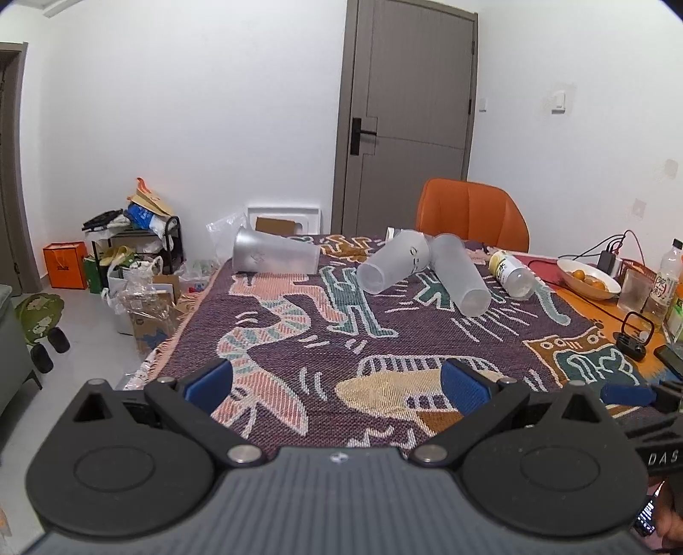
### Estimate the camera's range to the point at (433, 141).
1.77 m

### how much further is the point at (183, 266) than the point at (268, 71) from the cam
0.31 m

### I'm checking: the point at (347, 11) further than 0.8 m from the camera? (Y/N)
Y

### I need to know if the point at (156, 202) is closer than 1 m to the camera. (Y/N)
N

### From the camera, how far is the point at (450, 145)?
1.79 m

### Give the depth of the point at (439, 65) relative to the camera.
1.55 m

